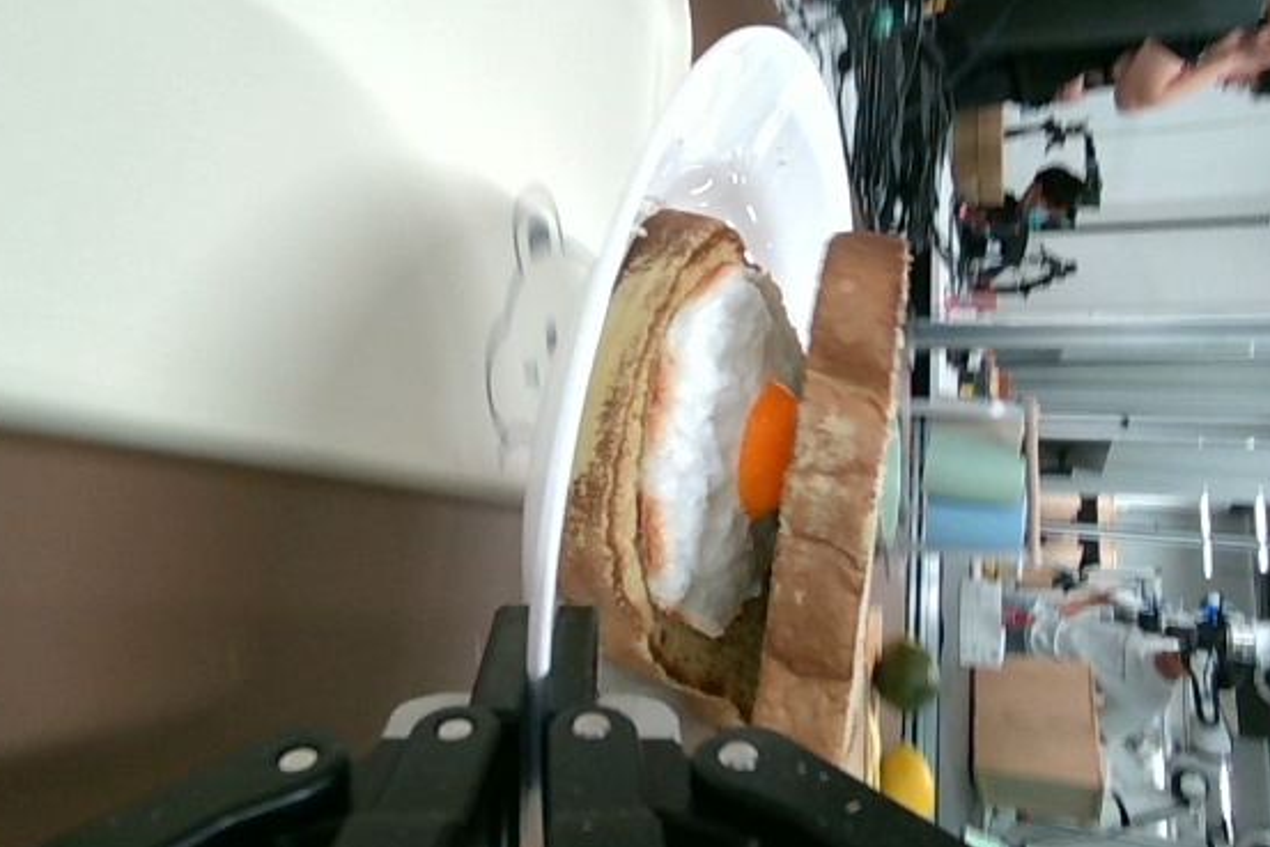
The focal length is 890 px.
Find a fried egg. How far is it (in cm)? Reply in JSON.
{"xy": [708, 542], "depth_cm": 20.5}
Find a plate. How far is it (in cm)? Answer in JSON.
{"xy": [742, 150], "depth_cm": 24.0}
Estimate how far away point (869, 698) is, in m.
0.890
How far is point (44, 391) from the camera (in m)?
0.166
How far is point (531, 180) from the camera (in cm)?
33.0
